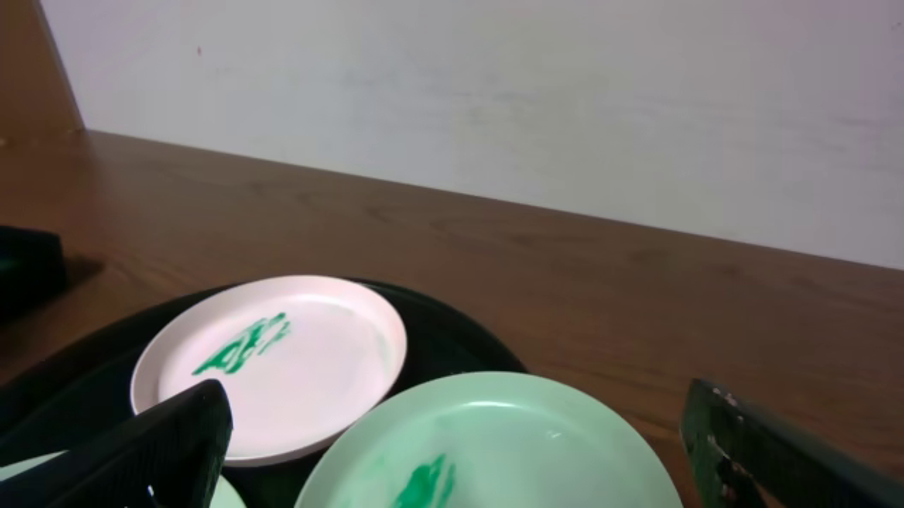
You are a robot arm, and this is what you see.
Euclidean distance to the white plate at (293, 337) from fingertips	31 centimetres.
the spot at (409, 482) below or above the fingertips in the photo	Below.
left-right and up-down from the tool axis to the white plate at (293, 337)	Left by 13 centimetres and down by 15 centimetres.
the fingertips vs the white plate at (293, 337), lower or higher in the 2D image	Lower.
